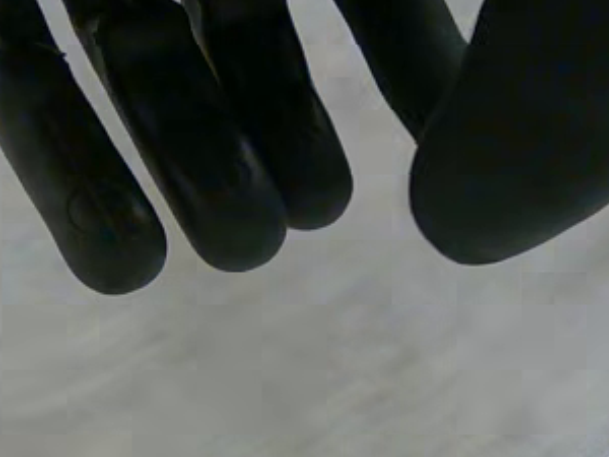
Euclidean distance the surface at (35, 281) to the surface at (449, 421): 34.3 centimeters
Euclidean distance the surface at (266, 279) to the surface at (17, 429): 20.9 centimeters
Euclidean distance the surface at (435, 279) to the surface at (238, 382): 19.5 centimeters
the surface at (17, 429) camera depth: 52.8 centimeters
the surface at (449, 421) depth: 64.9 centimeters
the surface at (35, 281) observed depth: 55.6 centimeters
